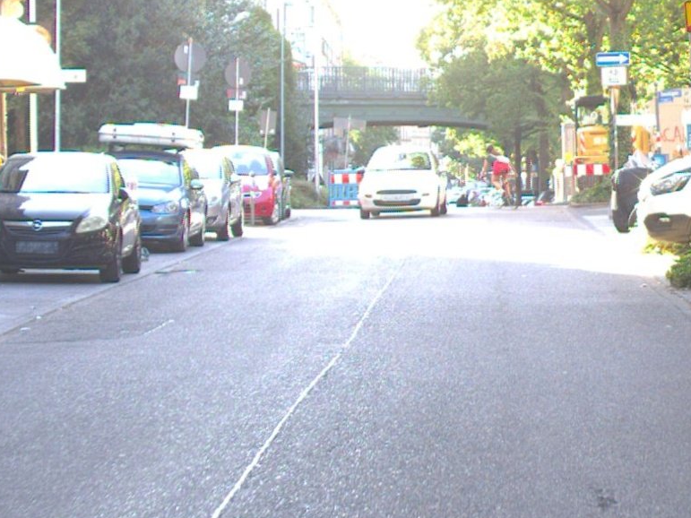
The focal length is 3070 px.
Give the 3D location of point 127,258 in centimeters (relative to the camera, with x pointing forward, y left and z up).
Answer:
(3486, 245, 1)

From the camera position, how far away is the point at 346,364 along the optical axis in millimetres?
20799

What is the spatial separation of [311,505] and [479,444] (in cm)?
273

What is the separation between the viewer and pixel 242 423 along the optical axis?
53.6ft

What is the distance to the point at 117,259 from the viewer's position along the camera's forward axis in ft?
114

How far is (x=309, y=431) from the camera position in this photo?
15773 mm

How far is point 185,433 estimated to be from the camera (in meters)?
15.9

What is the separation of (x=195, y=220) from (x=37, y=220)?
10.1 m

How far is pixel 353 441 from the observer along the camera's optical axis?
50.1ft

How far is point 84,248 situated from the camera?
113 ft

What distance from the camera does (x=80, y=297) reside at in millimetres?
31624

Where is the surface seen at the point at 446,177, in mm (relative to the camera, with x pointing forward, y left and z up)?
(64461, -2121, 1695)

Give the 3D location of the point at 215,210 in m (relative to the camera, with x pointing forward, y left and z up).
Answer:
(45.34, 1.91, 0.71)

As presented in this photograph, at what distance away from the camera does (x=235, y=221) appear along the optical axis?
1969 inches
